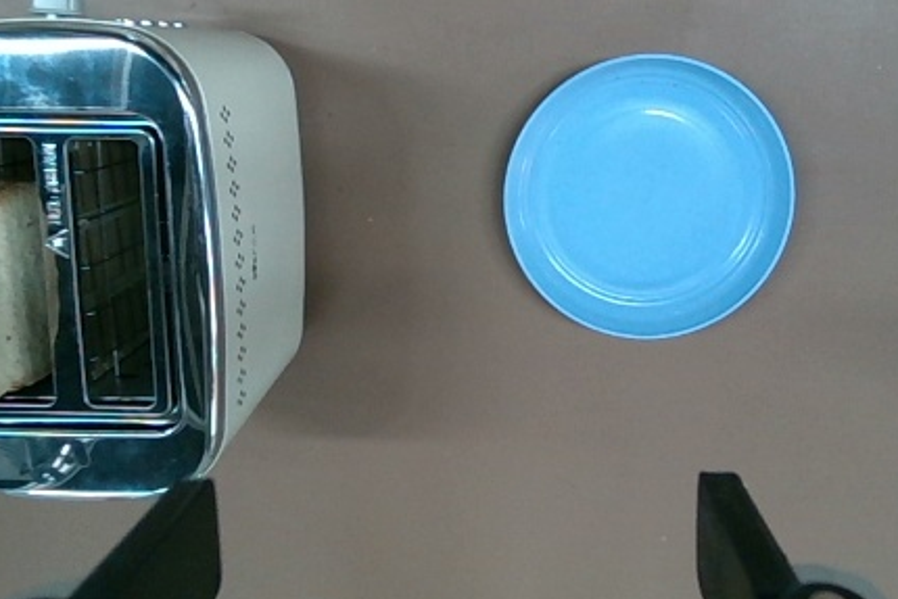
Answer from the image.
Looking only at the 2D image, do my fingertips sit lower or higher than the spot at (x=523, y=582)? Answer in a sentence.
In the 2D image, the fingertips appear higher than the spot at (x=523, y=582).
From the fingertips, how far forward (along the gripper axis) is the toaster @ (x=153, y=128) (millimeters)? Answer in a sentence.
The gripper's remaining advance to be level with the toaster @ (x=153, y=128) is 229mm.
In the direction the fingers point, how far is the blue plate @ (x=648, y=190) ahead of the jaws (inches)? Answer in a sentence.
Along where the gripper points, the separation between its tips and the blue plate @ (x=648, y=190) is 16.2in.
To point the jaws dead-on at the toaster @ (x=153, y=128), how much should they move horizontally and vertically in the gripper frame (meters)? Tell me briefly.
Move 0.163m left and 0.071m up.
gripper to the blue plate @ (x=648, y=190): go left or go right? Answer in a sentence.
To reach the blue plate @ (x=648, y=190), the hand has to go right.
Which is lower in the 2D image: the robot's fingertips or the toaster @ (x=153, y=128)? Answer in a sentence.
In the 2D image, the robot's fingertips appear lower than the toaster @ (x=153, y=128).
